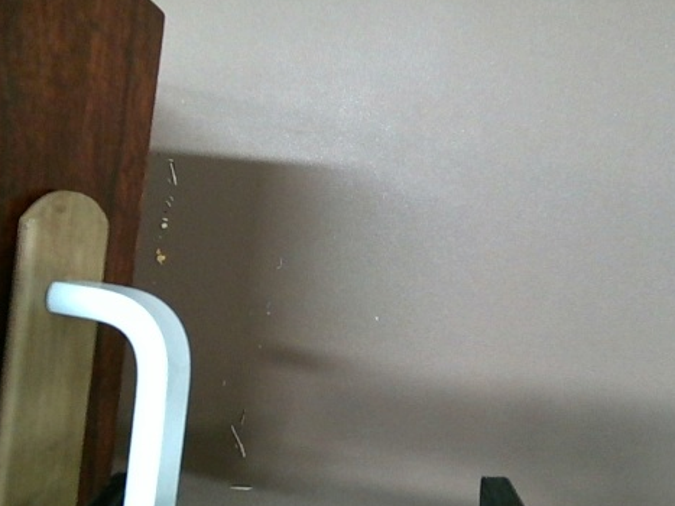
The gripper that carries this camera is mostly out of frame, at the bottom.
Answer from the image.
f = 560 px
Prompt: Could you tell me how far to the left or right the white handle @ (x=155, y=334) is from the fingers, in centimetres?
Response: 3.3 centimetres to the left

